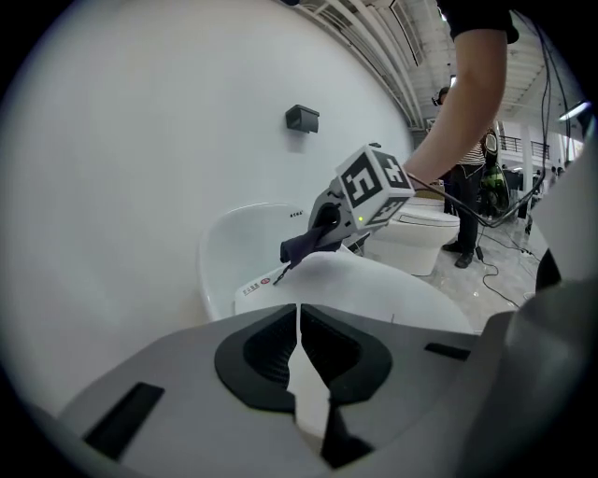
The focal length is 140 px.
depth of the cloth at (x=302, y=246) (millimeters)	260
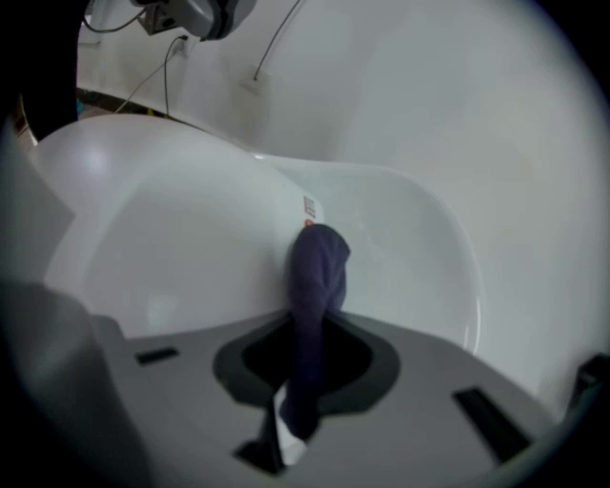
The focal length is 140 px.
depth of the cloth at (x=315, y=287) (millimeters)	102
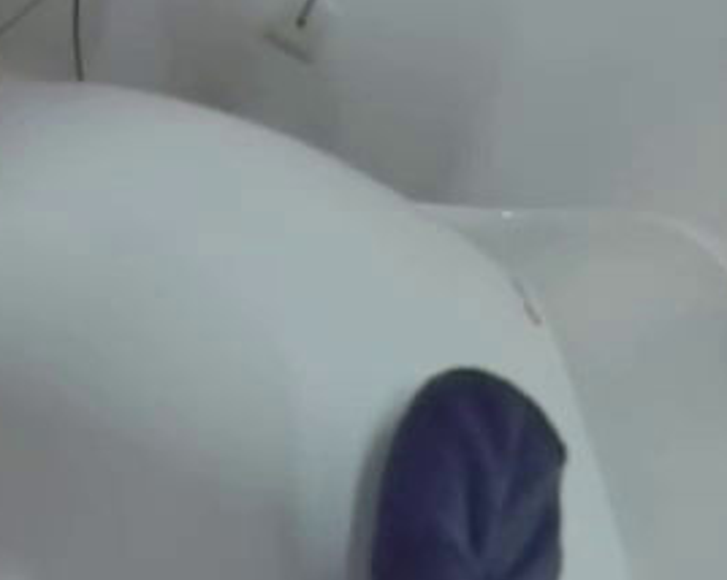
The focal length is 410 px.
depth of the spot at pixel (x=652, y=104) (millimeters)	661
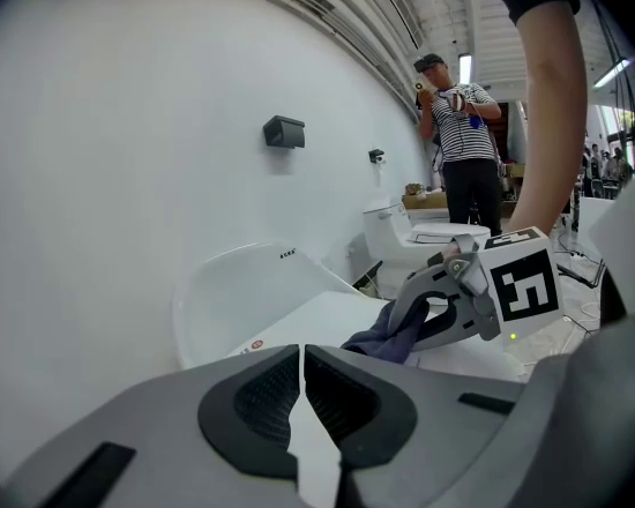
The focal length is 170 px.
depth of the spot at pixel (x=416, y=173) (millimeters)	2441
